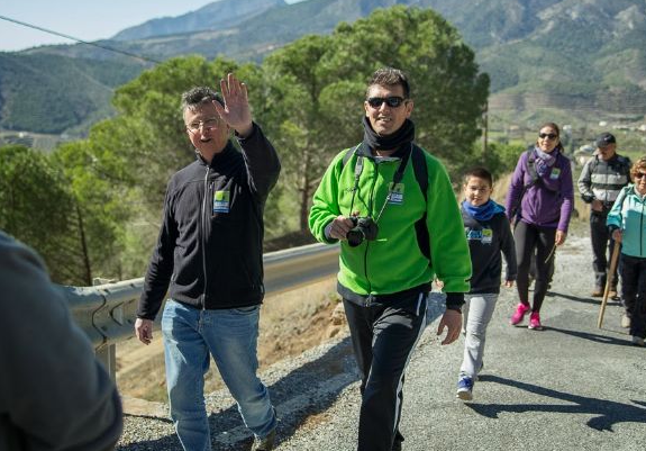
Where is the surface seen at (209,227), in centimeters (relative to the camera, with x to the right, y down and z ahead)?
(-62, 1, 302)

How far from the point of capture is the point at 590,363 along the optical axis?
4.97 meters

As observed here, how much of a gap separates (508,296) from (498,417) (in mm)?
3234

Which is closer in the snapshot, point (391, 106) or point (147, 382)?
point (391, 106)

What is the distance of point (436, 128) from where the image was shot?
2159 centimetres

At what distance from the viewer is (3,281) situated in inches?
38.3

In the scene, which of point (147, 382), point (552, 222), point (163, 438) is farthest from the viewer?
point (147, 382)

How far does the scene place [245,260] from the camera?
3081 millimetres

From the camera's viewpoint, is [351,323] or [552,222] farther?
[552,222]

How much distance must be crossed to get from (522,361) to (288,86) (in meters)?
17.2

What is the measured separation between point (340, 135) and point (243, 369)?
17703 mm

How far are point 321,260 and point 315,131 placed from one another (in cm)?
1371

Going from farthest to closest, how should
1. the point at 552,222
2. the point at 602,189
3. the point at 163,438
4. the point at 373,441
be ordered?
1. the point at 602,189
2. the point at 552,222
3. the point at 163,438
4. the point at 373,441

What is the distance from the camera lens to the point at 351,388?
435cm

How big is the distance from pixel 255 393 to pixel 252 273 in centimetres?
69

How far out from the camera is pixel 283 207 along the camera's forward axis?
23.8m

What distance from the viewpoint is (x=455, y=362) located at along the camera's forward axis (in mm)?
4872

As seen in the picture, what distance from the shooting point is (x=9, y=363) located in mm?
998

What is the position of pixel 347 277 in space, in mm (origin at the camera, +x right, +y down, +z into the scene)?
(141, 290, 3119)

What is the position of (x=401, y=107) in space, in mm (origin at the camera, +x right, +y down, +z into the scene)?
(432, -648, 2992)

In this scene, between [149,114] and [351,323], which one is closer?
[351,323]

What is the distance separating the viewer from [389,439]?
280 cm

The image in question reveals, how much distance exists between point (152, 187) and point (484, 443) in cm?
1806
